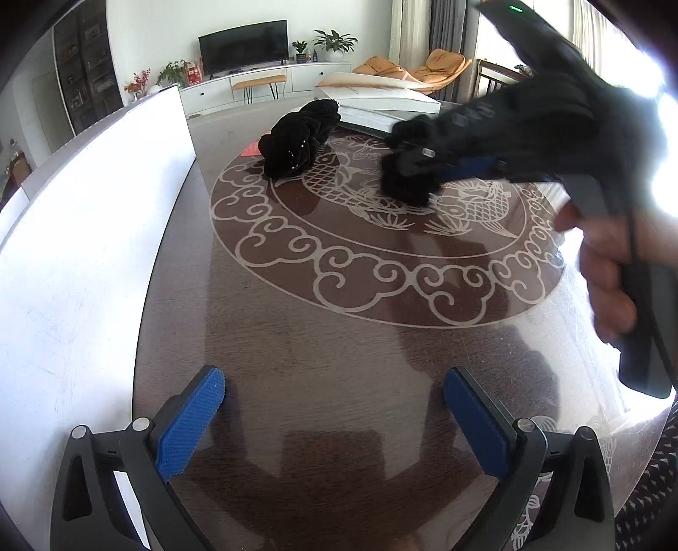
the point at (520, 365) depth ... 5 inches
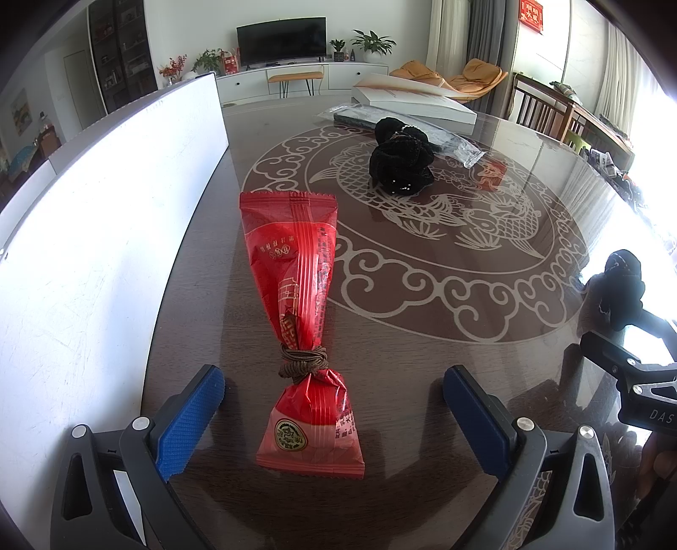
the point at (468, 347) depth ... 5 inches
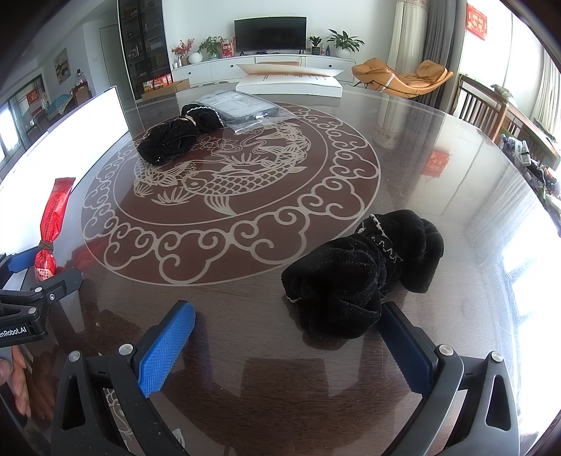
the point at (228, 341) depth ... 4 inches
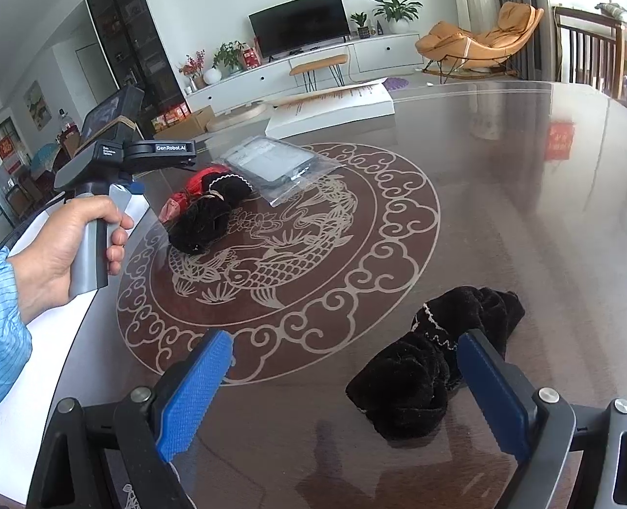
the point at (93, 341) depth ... 10 inches
